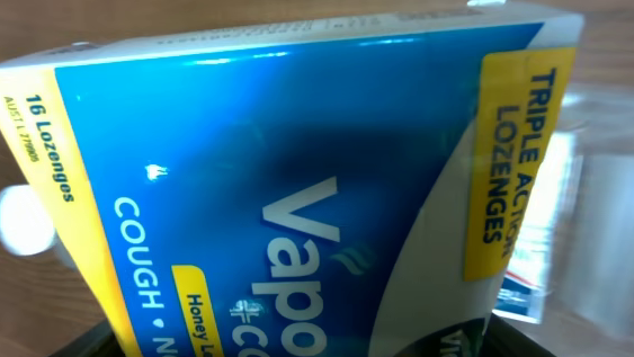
Operator: Tell me how far into the scene the spot at pixel (621,130) sits, measured from the camera. (Unit: mm) No need to be exact. Just the number.
Robot: 228
Operator: How far do you reckon the spot at pixel (574,234) is from the spot at pixel (574,295) (mm)? No need to be exact. Just the number.
Robot: 39
Operator: Going by depth from the camera, is the spot at pixel (574,295) the nearer one relative to the spot at pixel (307,178)?
Robot: No
Operator: Between the spot at pixel (574,234) and the spot at pixel (220,323), which is nearer the lens?
Robot: spot at pixel (220,323)
Operator: nearer the camera? the spot at pixel (356,340) or the spot at pixel (55,7)
Robot: spot at pixel (356,340)
